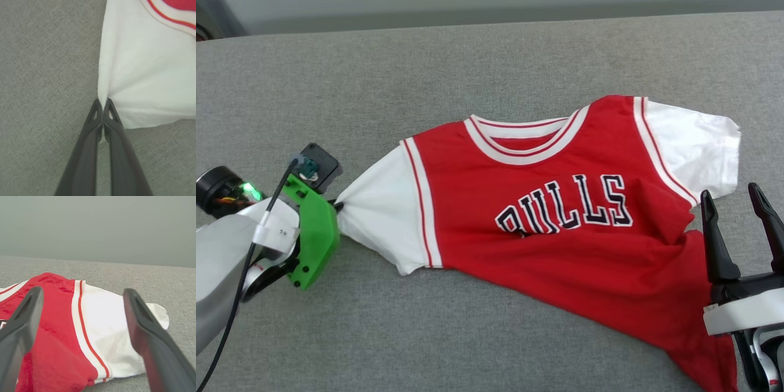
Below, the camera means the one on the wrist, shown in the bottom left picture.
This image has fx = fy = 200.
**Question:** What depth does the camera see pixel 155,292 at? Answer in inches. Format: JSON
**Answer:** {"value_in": 12.8}

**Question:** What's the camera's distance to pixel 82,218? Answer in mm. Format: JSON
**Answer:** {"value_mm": 565}

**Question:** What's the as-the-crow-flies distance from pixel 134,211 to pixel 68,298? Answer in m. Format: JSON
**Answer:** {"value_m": 0.393}

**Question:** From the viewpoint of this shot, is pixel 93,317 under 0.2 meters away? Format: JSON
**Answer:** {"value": false}

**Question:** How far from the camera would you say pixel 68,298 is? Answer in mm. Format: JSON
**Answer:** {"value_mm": 264}

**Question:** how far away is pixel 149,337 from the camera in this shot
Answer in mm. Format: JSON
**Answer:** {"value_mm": 80}

